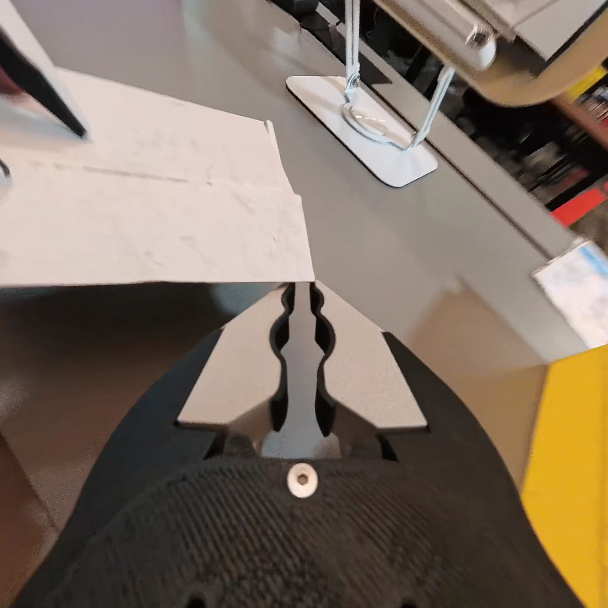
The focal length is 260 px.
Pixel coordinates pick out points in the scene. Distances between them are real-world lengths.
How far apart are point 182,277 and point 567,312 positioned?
1.569 feet

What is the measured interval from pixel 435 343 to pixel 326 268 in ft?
0.40

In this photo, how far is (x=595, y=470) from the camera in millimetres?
166

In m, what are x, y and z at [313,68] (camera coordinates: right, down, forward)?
(0.015, -0.383, 0.415)

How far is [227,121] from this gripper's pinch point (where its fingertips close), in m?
0.12

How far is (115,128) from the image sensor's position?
0.421 ft

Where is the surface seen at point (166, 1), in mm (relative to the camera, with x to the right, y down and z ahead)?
(-183, -403, 339)

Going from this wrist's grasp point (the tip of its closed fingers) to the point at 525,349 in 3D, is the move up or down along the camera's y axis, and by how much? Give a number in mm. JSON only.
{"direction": "down", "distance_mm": 64}

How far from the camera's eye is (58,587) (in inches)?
1.57

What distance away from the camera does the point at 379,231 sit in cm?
28.0

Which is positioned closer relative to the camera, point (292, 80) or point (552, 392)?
point (552, 392)

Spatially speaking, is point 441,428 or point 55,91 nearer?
point 441,428

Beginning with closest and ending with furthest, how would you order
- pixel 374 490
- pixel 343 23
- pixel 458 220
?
pixel 374 490 < pixel 458 220 < pixel 343 23

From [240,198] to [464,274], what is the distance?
28.2cm

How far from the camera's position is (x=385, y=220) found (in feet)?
0.96

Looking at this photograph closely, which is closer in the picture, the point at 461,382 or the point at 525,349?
the point at 461,382

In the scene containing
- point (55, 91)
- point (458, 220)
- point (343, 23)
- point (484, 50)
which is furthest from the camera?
point (343, 23)

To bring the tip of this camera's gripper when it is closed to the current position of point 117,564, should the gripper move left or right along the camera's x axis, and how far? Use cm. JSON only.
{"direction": "left", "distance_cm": 2.9}

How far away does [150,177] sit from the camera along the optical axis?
0.385 ft

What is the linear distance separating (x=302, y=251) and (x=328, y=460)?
9.8 cm

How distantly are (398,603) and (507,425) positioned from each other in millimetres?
251

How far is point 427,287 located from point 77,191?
27.6 centimetres

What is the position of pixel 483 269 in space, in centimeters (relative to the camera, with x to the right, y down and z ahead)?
(22.5, -4.4, 32.0)

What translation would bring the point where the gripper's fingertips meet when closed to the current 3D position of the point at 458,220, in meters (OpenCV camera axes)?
(0.215, -0.102, 0.203)

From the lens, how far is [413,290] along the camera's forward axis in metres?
0.26

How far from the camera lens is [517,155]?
2998 mm

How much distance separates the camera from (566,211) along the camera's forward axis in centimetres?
226.9
